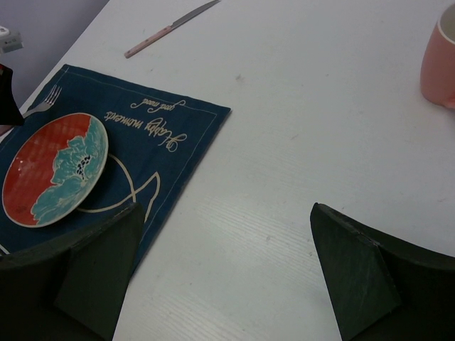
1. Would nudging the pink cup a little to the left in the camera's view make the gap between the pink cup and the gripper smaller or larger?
smaller
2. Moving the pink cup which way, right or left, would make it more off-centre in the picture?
right
